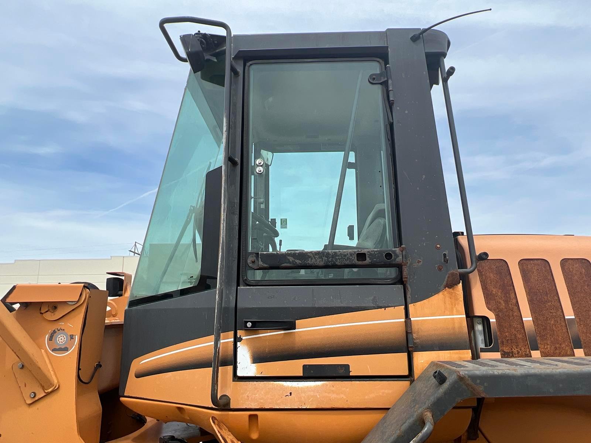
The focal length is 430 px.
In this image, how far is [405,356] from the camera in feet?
5.92

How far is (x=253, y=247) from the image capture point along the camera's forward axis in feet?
6.50

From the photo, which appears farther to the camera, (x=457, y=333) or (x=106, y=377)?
(x=106, y=377)

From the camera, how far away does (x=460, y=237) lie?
6.96 ft

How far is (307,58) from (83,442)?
2173mm

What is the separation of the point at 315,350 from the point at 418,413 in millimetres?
485

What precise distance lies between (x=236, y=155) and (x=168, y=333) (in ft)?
2.92

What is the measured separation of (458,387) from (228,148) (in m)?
1.32

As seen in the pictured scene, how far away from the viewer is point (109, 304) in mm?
3492

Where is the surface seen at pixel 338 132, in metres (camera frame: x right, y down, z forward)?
(0.21, -0.44, 2.14)

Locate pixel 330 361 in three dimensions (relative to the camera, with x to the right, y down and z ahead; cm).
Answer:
(15, 59, 181)

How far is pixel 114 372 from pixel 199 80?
172 cm

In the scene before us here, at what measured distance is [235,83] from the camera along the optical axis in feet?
7.07

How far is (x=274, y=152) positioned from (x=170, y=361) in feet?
3.66

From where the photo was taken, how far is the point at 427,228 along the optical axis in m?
1.93

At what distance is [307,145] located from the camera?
217 cm

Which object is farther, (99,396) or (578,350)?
(99,396)

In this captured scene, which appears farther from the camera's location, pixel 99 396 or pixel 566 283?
pixel 99 396

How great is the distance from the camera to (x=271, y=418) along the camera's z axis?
1808mm

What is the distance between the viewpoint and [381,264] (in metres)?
1.89

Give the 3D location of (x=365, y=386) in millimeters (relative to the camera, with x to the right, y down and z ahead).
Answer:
(291, 687, 1793)
